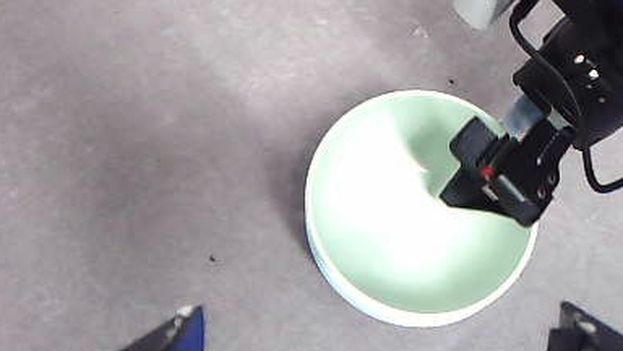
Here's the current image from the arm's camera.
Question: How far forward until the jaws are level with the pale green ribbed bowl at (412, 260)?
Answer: 31.6 centimetres

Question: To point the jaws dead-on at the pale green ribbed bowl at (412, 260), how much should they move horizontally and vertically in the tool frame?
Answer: right: 2.2 centimetres / down: 14.5 centimetres

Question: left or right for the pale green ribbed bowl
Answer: right

